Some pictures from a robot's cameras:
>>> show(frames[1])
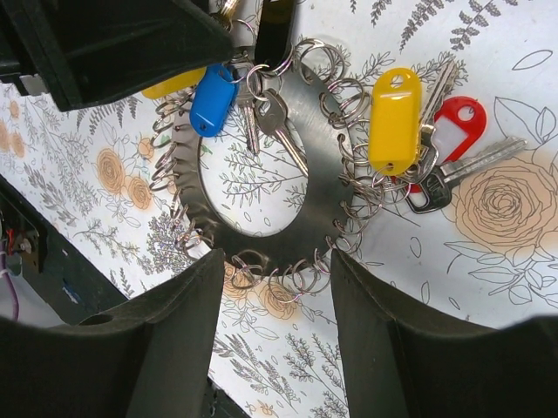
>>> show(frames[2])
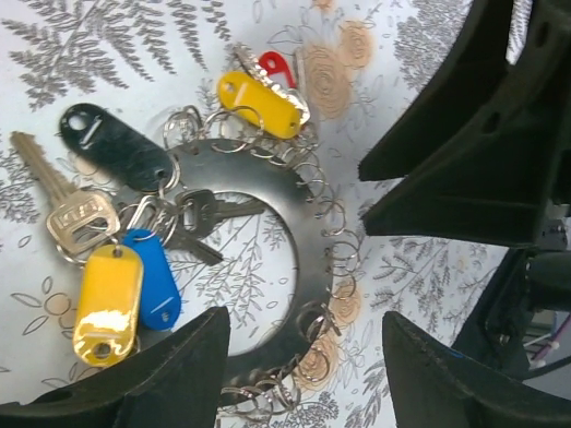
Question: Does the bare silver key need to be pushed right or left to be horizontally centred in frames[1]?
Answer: left

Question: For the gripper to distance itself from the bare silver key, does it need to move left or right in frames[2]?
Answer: right

